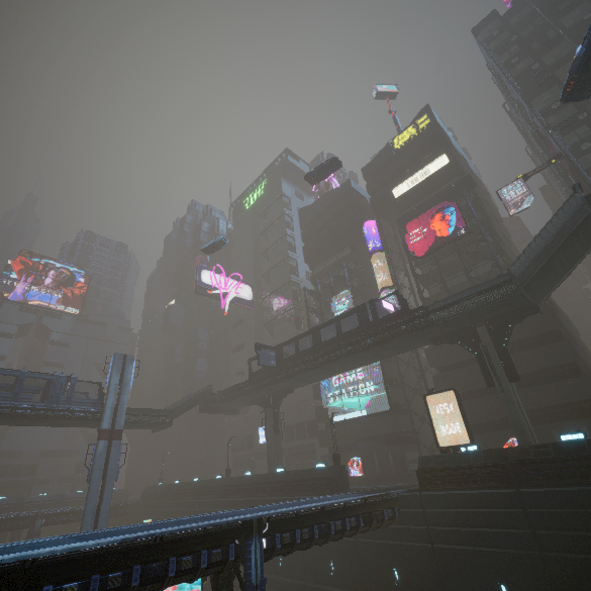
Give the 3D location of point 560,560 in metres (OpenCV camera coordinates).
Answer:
(13.29, 13.28, 16.66)

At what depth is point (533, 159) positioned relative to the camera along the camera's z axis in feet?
183

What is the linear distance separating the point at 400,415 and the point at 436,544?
1610 centimetres

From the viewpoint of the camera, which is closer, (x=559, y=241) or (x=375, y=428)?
(x=559, y=241)

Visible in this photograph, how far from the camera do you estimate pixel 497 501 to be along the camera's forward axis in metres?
19.1

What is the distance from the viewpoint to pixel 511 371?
23.7m

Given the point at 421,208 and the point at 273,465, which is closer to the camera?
the point at 273,465

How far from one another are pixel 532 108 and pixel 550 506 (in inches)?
1405

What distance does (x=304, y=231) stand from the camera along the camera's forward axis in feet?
189

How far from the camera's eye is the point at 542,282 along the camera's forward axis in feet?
75.8

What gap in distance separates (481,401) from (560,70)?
35.3 meters

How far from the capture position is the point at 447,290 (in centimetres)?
3442

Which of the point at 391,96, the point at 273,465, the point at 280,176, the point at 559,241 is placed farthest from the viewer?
the point at 280,176

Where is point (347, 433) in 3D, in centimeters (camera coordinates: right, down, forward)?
(628, 1693, 3989)

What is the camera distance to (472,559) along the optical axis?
1916 centimetres

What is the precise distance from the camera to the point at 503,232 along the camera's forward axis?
4187cm

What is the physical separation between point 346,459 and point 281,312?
30.6 metres

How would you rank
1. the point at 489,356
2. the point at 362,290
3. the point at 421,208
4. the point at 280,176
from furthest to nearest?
1. the point at 280,176
2. the point at 362,290
3. the point at 421,208
4. the point at 489,356

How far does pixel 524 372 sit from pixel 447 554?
57.5 ft

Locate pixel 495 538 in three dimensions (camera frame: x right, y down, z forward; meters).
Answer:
(11.31, 13.77, 18.67)

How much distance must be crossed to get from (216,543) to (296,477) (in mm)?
18885

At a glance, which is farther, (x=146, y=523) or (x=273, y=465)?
(x=273, y=465)

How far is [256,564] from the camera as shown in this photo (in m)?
14.5
